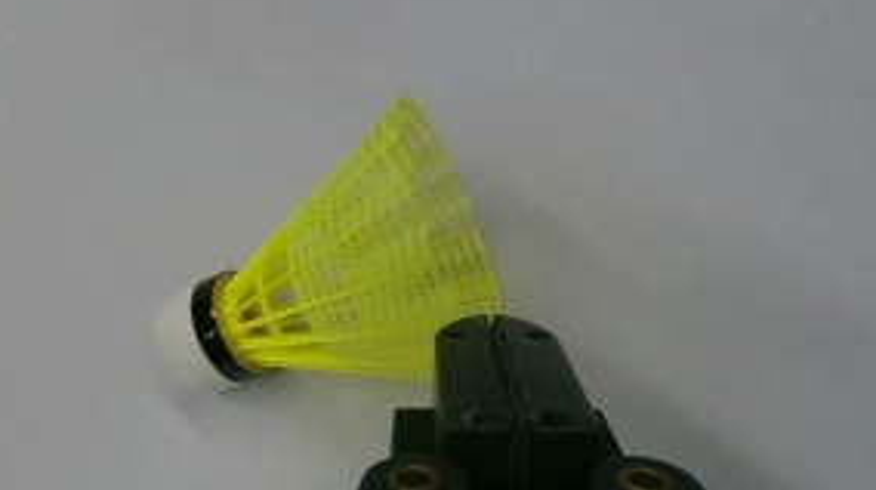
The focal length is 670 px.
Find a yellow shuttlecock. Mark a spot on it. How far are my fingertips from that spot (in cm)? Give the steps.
Where the fingertips would meet: pixel (474, 359), depth: about 11.2 cm
Yellow shuttlecock: pixel (371, 269), depth: about 12.6 cm
Forward = object depth - fingertip depth = 12.6 - 11.2 = 1.4 cm
Right of the fingertips: about -1.8 cm
Down from the fingertips: about -1.6 cm
Total distance = sqrt(forward^2 + right^2 + down^2) = sqrt(1.4^2 + (-1.8)^2 + (-1.6)^2) = 2.8 cm
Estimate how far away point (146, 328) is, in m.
0.177
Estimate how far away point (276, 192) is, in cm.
19.2
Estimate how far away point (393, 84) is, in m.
0.206
